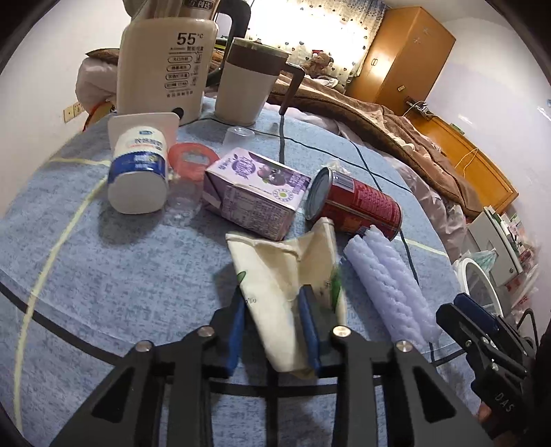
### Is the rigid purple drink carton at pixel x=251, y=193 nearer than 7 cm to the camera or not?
No.

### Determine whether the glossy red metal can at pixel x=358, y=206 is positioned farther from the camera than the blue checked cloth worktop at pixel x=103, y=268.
Yes.

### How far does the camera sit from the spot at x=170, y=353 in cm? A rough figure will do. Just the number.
7

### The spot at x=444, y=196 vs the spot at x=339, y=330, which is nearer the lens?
spot at x=339, y=330

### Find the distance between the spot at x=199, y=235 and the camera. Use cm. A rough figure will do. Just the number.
15

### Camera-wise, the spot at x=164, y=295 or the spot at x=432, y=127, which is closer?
spot at x=164, y=295

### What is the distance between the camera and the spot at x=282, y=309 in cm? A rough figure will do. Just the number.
11

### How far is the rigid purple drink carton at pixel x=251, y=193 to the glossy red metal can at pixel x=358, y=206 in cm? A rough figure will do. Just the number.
9

